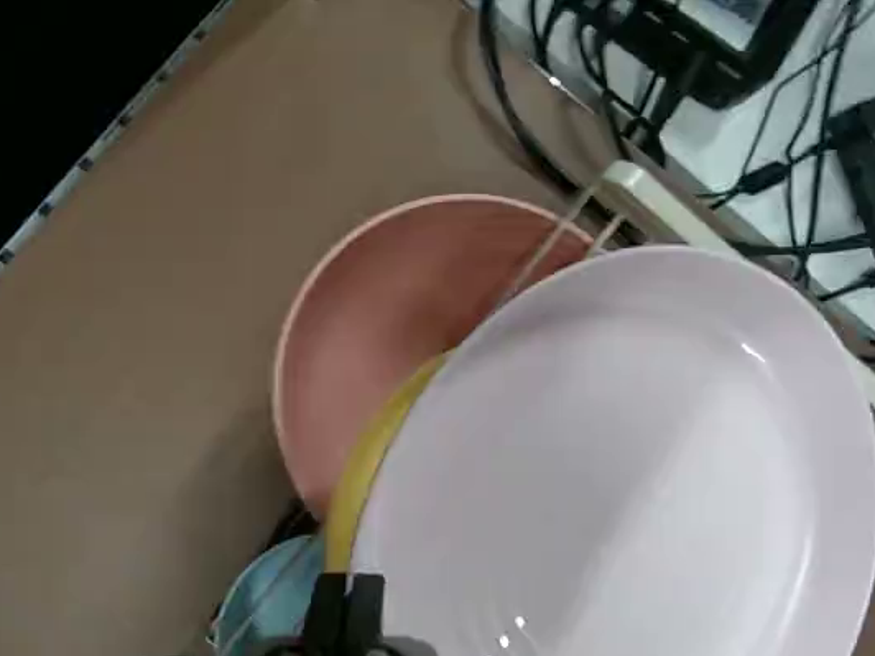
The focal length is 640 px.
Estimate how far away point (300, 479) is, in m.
0.31
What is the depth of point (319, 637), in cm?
12.0
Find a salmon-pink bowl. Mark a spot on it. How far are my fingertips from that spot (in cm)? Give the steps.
Where the fingertips would meet: pixel (352, 609), depth ≈ 15.6 cm
Salmon-pink bowl: pixel (410, 281), depth ≈ 38.6 cm
Forward = object depth - fingertip depth = 38.6 - 15.6 = 23.0 cm
Right of the fingertips ≈ 2.3 cm
Down from the fingertips ≈ -12.3 cm
Straight-line distance = sqrt(forward^2 + right^2 + down^2) = sqrt(23.0^2 + 2.3^2 + (-12.3)^2) = 26.2 cm
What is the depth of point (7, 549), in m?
0.40
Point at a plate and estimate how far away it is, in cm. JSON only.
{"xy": [622, 503], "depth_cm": 18.1}
